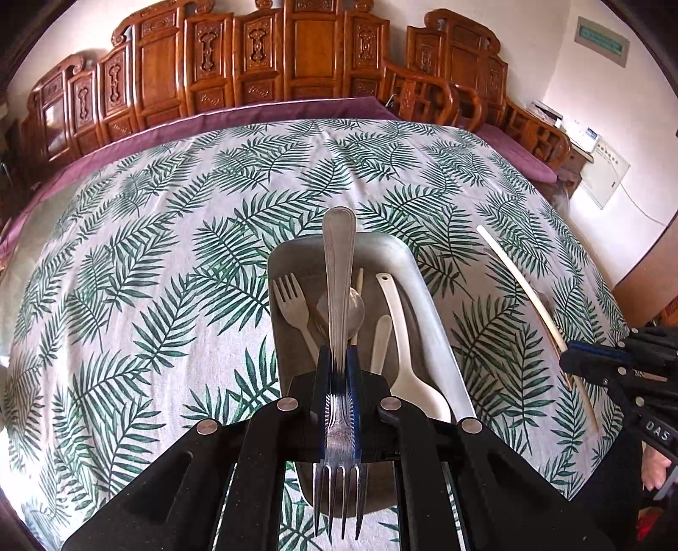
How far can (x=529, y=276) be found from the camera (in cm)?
30.2

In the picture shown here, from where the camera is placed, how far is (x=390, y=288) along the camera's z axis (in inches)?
9.39

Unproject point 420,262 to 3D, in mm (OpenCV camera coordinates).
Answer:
(93, -30, 289)

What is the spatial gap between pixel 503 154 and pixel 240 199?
99.4 centimetres

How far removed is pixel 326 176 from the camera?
1.211 feet

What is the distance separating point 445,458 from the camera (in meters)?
0.062

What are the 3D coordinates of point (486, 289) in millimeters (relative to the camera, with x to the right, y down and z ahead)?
(178, 1, 278)

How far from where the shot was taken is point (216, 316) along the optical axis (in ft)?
0.744

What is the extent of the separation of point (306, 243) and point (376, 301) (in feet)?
0.283

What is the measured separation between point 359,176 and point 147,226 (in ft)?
1.063

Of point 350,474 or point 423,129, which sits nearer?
point 350,474

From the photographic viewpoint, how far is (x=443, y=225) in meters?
0.332

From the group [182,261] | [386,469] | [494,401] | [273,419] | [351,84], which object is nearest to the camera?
[273,419]

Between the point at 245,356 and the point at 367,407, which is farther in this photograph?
the point at 245,356

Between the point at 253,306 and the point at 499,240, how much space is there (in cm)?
34.9

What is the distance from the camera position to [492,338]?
24.2 cm

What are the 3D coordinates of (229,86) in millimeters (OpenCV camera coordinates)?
(-475, -874, 801)

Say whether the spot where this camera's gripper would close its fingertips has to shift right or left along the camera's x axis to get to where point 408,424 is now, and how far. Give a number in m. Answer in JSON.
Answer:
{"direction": "right", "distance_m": 0.021}

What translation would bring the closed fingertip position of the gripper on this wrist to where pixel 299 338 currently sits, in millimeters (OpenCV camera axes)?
(-33, 7, 88)

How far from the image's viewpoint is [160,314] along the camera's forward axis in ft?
0.719

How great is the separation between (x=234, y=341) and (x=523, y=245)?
1.393 feet

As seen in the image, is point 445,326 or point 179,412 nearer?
point 179,412

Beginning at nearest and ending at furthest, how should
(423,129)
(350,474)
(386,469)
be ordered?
(350,474) → (386,469) → (423,129)

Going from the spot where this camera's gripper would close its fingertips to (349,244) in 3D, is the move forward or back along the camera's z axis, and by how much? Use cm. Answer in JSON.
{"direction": "forward", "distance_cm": 2.6}

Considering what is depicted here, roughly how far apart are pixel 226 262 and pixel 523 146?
1575 mm

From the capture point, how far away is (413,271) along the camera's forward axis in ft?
0.705

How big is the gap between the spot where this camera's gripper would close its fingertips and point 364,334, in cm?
10.1
